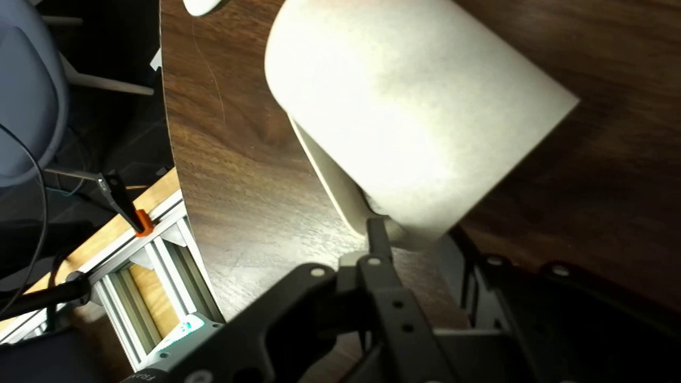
Operator: please estimate depth for point <23, 165>
Robot: Around 125.0 centimeters
Operator: Camera distance of point <384, 245>?
Robot: Around 14.1 centimeters
Operator: What is the distance between the camera and point <27, 92>?
Robot: Around 124.6 centimeters
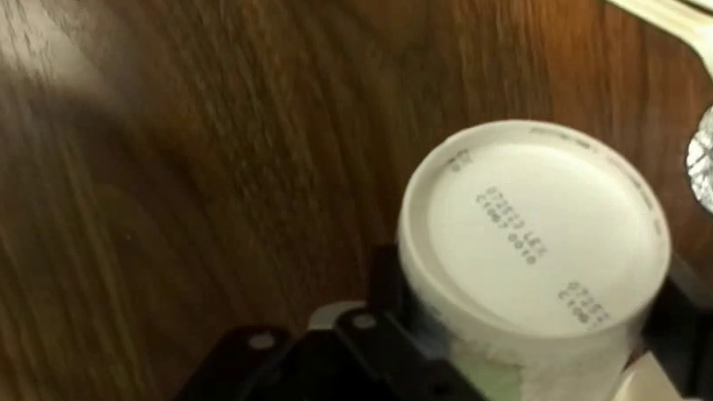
Operator: please estimate depth for point <654, 387>
Robot: Around 27.9 centimeters
Operator: Camera distance of point <449, 374>?
Robot: Around 9.8 centimeters
Operator: What is the distance between the camera and point <620, 328>?
Robot: Around 12.8 centimeters
